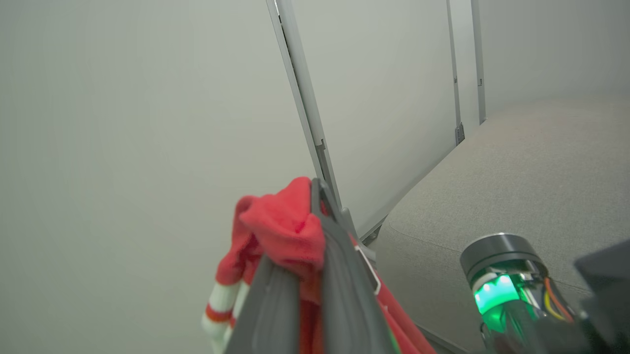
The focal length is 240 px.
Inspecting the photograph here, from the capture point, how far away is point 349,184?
0.852 meters

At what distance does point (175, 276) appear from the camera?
494 mm

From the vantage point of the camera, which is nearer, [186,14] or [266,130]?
[186,14]

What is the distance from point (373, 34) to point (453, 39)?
28.52 inches

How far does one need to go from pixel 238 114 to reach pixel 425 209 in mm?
476

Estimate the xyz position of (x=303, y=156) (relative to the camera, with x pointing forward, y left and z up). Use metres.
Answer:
(0.701, 0.033, 0.037)

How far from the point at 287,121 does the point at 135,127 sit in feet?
1.130

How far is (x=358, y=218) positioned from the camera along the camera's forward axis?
0.902 meters

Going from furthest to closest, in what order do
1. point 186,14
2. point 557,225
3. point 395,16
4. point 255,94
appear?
point 395,16
point 255,94
point 186,14
point 557,225

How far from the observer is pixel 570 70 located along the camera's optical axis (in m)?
0.945

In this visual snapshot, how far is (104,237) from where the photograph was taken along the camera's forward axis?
0.411 metres

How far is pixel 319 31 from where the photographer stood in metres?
0.696

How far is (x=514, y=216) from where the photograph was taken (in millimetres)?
413

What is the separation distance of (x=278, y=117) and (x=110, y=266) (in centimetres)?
46.9

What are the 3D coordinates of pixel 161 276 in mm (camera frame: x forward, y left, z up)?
(476, 313, -218)

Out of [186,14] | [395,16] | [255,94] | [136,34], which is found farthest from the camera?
[395,16]

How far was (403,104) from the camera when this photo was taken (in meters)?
1.040

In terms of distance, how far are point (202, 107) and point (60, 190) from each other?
27.6 cm

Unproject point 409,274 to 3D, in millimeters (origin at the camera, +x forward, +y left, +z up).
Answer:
(484, -192, -215)

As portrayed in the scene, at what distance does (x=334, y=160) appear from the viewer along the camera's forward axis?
2.589 ft

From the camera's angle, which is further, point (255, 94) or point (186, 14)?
point (255, 94)

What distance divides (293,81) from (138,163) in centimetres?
41.6

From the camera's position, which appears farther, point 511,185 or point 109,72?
point 511,185
